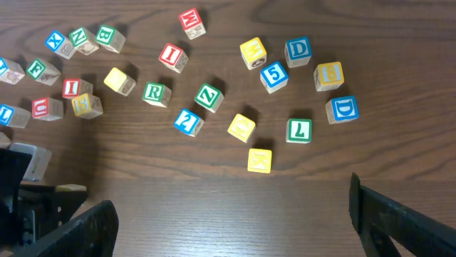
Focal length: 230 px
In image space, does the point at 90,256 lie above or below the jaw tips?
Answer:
below
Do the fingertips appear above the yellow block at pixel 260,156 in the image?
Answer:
no
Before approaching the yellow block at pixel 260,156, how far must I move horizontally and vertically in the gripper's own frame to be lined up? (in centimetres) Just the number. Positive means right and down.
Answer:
[4.5, 9.4]
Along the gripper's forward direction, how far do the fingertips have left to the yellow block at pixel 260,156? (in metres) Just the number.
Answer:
0.195
